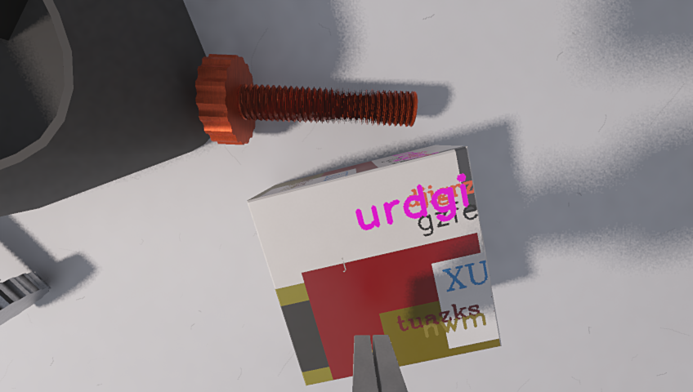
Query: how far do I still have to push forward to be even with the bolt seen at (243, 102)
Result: Roughly 0.05 m.
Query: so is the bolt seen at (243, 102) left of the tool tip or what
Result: Yes
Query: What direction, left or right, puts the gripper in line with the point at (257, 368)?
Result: Left.
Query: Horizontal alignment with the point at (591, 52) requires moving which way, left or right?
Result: For the point at (591, 52), it's right.
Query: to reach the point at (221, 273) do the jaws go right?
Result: No
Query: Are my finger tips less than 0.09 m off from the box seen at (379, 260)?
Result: Yes
